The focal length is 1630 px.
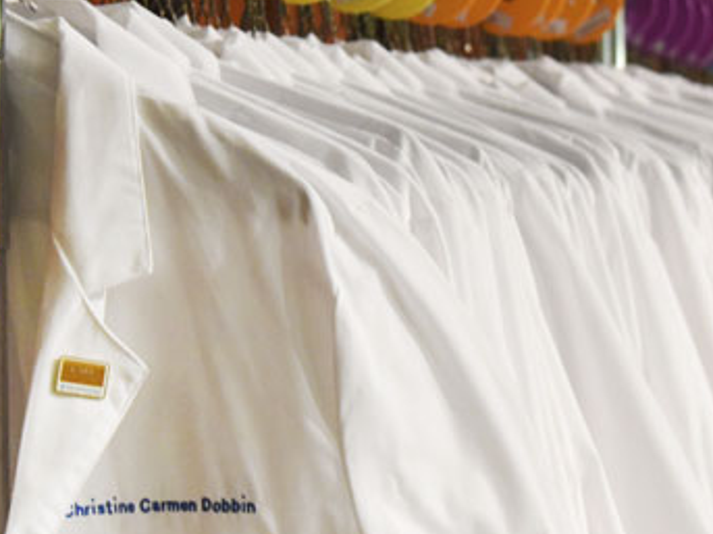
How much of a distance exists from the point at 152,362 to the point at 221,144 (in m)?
0.14

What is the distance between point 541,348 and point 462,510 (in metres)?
0.19

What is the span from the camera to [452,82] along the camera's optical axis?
1599 millimetres

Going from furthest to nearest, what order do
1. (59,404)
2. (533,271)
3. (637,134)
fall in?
(637,134) > (533,271) > (59,404)

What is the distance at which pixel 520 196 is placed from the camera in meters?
1.23

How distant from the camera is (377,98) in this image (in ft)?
4.57

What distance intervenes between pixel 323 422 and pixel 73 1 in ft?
1.10

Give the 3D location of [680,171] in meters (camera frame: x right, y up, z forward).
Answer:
(0.30, 0.09, 1.51)

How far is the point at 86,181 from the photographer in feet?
3.10

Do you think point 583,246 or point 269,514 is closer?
point 269,514

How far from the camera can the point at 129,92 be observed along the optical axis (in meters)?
0.97

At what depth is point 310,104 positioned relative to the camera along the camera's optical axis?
121 centimetres

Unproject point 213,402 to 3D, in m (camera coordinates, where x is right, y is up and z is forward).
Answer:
(-0.09, -0.08, 1.00)

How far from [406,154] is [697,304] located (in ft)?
1.40

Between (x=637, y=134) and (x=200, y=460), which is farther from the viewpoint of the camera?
(x=637, y=134)

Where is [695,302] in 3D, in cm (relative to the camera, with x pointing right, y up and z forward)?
(30, -3, 144)

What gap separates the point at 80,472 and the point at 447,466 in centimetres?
22

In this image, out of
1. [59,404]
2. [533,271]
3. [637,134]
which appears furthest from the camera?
[637,134]

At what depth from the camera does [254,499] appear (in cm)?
98

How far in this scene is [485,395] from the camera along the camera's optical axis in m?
1.01

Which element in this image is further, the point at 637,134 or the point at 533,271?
the point at 637,134

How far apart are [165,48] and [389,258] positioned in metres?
0.26

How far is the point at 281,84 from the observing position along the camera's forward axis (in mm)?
1232
